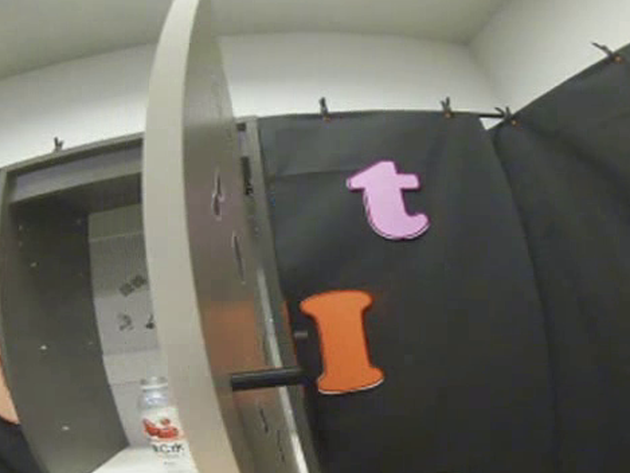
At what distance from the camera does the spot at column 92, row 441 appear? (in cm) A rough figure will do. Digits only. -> 51
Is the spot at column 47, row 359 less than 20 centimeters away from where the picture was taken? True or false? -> false
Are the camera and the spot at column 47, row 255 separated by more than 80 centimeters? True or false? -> false
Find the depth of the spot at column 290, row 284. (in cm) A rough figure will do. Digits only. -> 89
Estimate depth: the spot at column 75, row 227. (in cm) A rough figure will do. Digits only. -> 66
